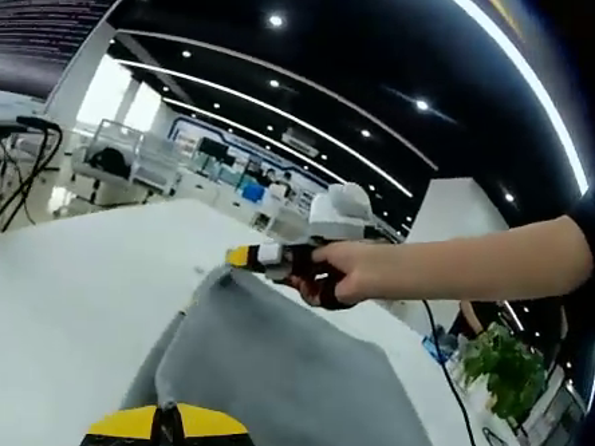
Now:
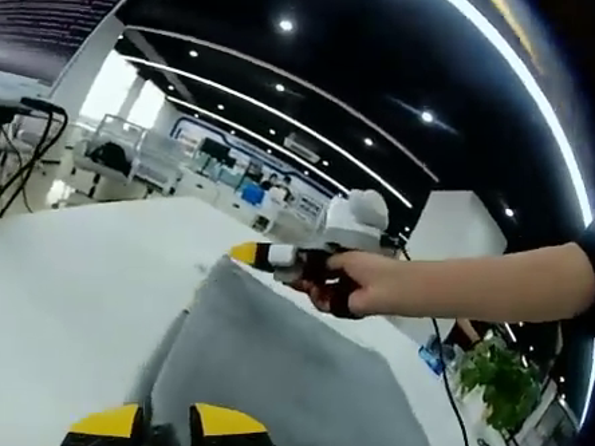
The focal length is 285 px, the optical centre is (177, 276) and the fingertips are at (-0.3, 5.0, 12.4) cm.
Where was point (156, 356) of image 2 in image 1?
[152, 357]
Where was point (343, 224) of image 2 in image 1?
[326, 217]
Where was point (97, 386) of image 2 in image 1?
[98, 387]
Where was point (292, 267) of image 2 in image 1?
[281, 264]
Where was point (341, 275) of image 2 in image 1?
[327, 267]
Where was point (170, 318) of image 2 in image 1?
[167, 319]
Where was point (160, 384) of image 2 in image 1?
[158, 384]
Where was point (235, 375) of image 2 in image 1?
[230, 374]
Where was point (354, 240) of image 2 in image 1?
[340, 232]
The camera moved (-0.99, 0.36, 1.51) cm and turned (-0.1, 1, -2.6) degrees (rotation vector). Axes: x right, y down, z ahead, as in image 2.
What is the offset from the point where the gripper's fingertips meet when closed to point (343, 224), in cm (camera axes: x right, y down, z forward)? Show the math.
Match in image 1: (326, 217)
Lens distortion: too large to triangulate
Depth by eye ≈ 27.0 cm
Right of the camera ≈ 18.2 cm
Down from the camera ≈ -5.7 cm
Offset = (right, down, depth) - fingertips = (18.2, -5.7, 27.0) - (-0.3, 5.0, 12.4) = (18.5, -10.7, 14.6) cm
Would closing now pinch that exact spot? no
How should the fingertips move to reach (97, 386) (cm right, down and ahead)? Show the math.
Match in image 1: (98, 387)
Lens distortion: small
Without the rotation = (98, 387) rotated by (0.1, -1, 2.6) degrees = (88, 383)
Shift in x = 88 - 97 = -9 px, too small to triangulate
Depth by eye ≈ 14.6 cm
Right of the camera ≈ -4.5 cm
Down from the camera ≈ 6.1 cm
Offset = (right, down, depth) - fingertips = (-4.5, 6.1, 14.6) - (-0.3, 5.0, 12.4) = (-4.2, 1.1, 2.2) cm
Would closing now pinch that exact spot? no
